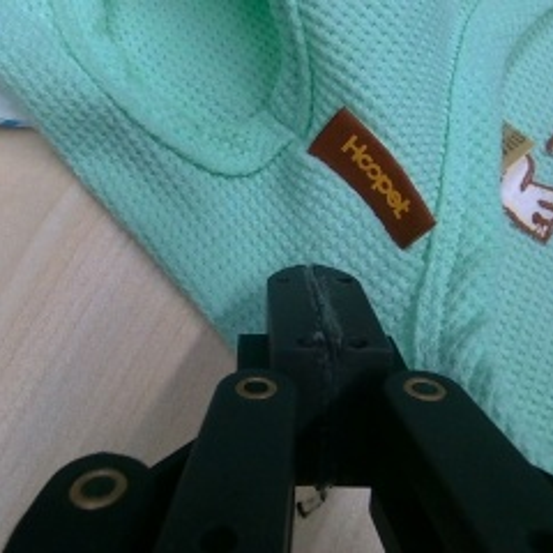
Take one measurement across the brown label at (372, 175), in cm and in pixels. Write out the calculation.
Actual size ≈ 3.0 cm
Endpoints: (326, 127), (424, 231)
Apparent size = √((424 − 326)² + (231 − 127)²) = 143 px
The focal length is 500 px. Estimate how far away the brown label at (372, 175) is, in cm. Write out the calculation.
Distance from the camera = focal length × actual size / apparent size = 500 × 3.0 / 143 = 10.5 cm
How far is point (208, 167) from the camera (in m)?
0.100
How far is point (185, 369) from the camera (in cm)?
11.2
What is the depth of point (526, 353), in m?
0.097
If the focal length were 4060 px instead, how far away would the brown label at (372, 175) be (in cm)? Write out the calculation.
Distance from the camera = focal length × actual size / apparent size = 4060 × 3.0 / 143 = 85.2 cm
